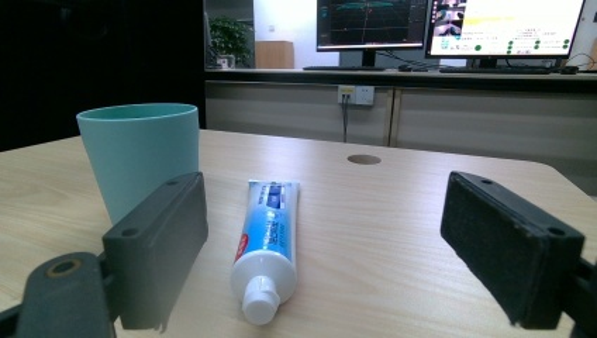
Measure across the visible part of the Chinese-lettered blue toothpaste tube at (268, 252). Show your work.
Physical span ≈ 3.4 cm
Edge pixels: (237, 252), (295, 253)
Apparent span = √((295 - 237)² + (253 - 252)²) = 58 px
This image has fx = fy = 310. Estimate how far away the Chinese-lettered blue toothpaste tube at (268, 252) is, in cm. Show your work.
Depth = focal length × physical span / apparent span = 310 × 3.4 / 58 = 18.2 cm
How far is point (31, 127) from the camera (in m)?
1.128
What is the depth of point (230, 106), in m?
1.678
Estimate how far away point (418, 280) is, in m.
0.202
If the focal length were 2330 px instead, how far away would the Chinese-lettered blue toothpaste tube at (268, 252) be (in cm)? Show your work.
Depth = focal length × physical span / apparent span = 2330 × 3.4 / 58 = 136.6 cm
